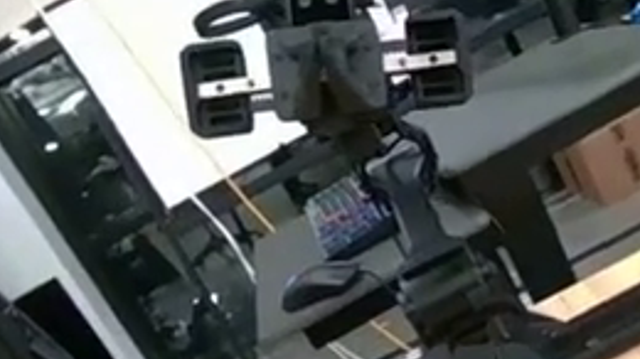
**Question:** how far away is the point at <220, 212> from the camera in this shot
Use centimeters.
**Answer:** 355.3 cm.

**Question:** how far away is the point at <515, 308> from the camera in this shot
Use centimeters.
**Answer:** 75.6 cm.

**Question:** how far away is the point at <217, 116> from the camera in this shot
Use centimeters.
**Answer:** 56.4 cm.

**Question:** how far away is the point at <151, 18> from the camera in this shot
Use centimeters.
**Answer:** 340.5 cm.

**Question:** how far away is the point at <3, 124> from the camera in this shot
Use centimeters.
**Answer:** 370.2 cm.

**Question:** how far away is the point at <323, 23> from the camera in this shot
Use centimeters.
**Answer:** 58.4 cm.

